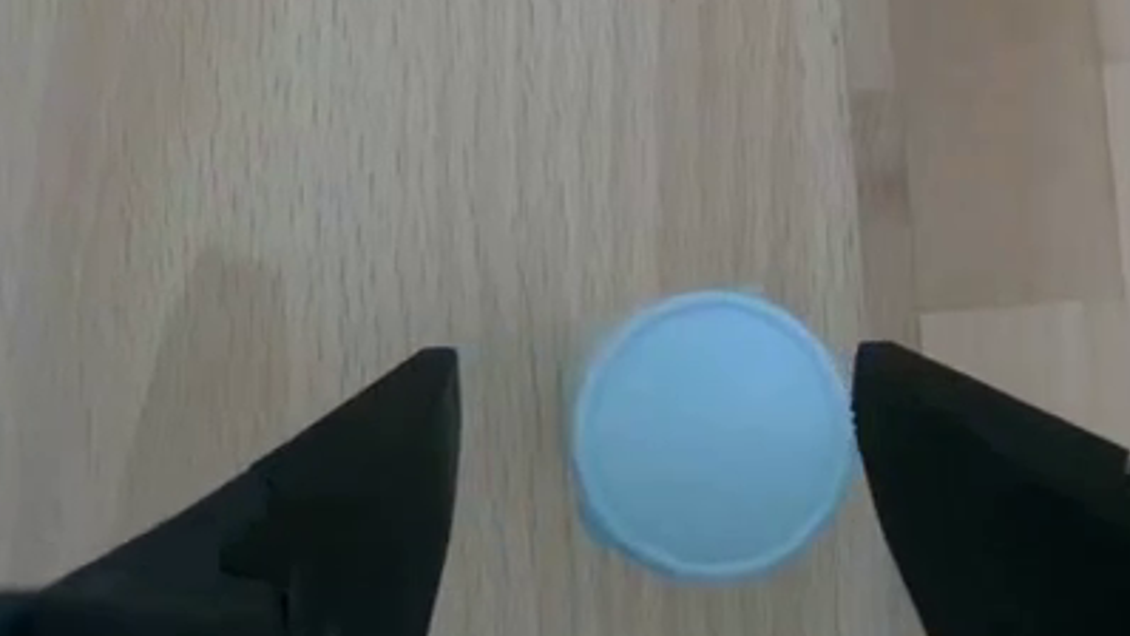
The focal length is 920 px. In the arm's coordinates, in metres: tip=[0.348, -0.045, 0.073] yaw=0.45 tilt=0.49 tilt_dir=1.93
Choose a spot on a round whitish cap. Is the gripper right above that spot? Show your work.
Round whitish cap: at (714, 432)
Spot straight below the gripper: (673, 385)
Error right in the picture ≈ 0.000 m
Error up in the picture ≈ -0.003 m
Picture right, in the arm's axes = (cos(yaw), sin(yaw)) = (cos(0.45), sin(0.45)) = (0.900, 0.435)
Picture up, in the arm's axes = (-sin(yaw), cos(yaw)) = (-0.435, 0.900)
Move = error right · picture right + error up · picture up = 0.000 · (0.900, 0.435) + (-0.003) · (-0.435, 0.900) = (0.001, -0.003) m
Target = tip + move = (0.348, -0.045) + (0.001, -0.003) = (0.349, -0.048) m
Length of the move = √(0.001² + (-0.003)²) = 0.003 m
Lined up (within 0.02 m)? 0.003 < 0.02, so yes
